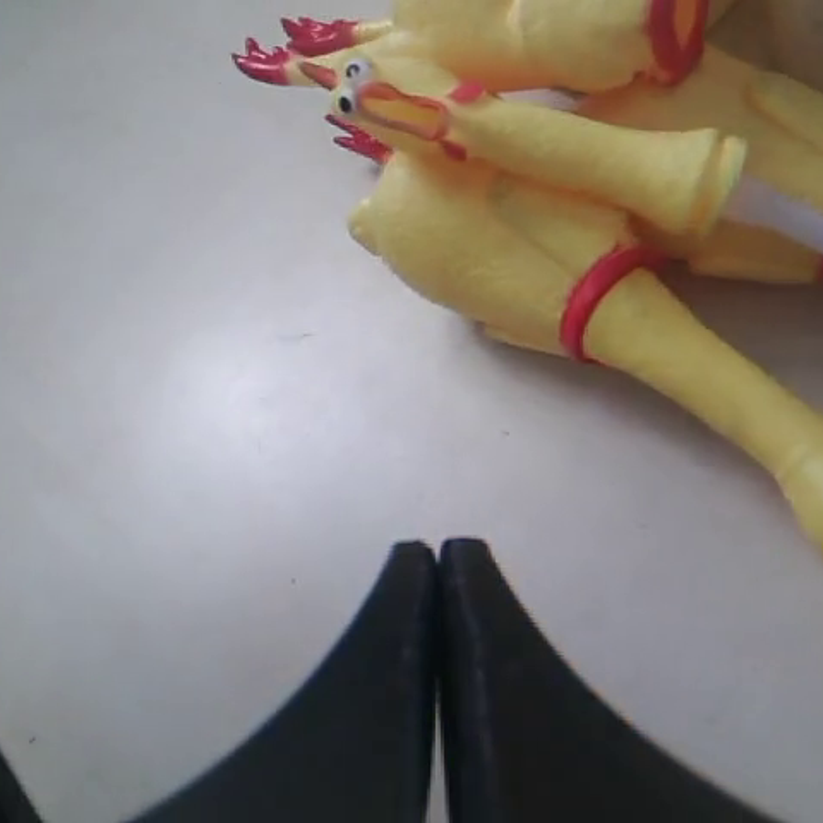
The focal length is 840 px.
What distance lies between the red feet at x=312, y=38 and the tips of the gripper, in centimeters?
roughly 37.0 centimeters

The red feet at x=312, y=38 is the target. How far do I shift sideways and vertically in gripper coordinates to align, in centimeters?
5.8 centimeters left, then 8.2 centimeters up

